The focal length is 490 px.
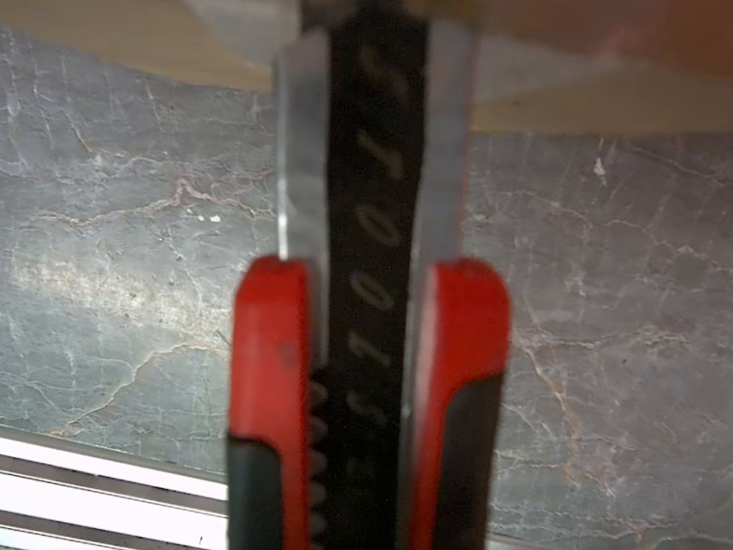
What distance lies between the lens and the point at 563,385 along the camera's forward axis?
0.250 meters

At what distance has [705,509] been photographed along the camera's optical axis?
282 mm

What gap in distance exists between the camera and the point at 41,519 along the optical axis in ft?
0.776

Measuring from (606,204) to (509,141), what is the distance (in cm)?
5.4

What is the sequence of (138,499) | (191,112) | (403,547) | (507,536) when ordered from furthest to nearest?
(507,536) > (138,499) > (191,112) > (403,547)

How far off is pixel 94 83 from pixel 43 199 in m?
0.050

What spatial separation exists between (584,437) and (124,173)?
0.253m

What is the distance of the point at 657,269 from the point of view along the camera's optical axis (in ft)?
0.788

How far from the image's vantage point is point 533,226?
227mm

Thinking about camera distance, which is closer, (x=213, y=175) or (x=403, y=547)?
(x=403, y=547)

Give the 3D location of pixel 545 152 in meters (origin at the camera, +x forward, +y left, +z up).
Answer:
(0.220, -0.078, 0.050)

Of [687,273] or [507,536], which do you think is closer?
[687,273]

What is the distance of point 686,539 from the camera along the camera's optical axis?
287 millimetres

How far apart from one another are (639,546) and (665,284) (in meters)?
0.147

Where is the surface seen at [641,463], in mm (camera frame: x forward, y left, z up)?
(268, -147, -95)

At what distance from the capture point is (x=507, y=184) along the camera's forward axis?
0.725 feet

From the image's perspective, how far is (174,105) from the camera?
0.644 feet
